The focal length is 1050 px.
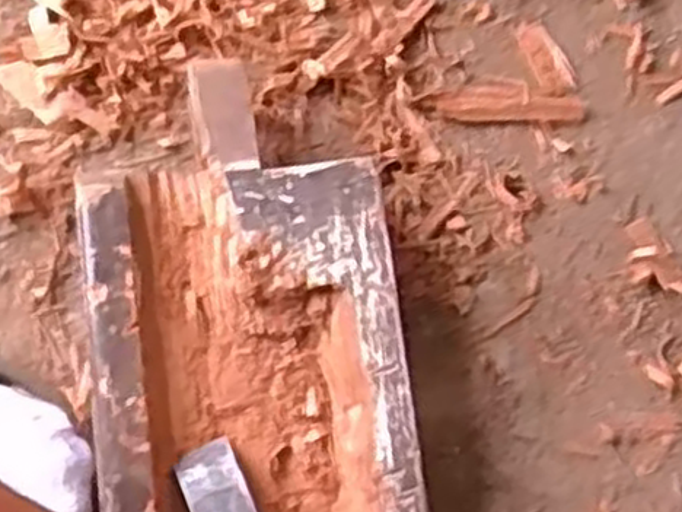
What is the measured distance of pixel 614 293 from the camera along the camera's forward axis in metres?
0.511

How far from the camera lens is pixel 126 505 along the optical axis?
43.8 centimetres

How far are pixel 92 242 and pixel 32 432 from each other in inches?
3.65

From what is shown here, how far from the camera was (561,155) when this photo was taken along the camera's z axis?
525 millimetres

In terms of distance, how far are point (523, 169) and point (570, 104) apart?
0.042 metres

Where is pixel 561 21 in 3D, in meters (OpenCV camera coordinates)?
(0.113, -0.120, 0.536)

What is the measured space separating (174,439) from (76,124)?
17.0 cm

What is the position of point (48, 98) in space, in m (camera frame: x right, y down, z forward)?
(-0.145, -0.078, 0.522)

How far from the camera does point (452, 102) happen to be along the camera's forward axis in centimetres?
53.0

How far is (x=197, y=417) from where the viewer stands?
46.2cm

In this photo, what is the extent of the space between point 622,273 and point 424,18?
16.2cm

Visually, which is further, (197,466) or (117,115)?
(117,115)

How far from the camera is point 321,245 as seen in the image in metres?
0.456

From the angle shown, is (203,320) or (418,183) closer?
(203,320)

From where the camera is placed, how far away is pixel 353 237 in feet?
1.498

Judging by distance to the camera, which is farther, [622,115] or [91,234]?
[622,115]

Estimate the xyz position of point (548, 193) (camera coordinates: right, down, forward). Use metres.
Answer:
(0.103, -0.031, 0.521)

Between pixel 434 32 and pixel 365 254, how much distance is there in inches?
5.62

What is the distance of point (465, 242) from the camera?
51.8 cm

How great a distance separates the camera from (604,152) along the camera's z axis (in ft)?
1.721

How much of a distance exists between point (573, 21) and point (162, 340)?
26.2cm
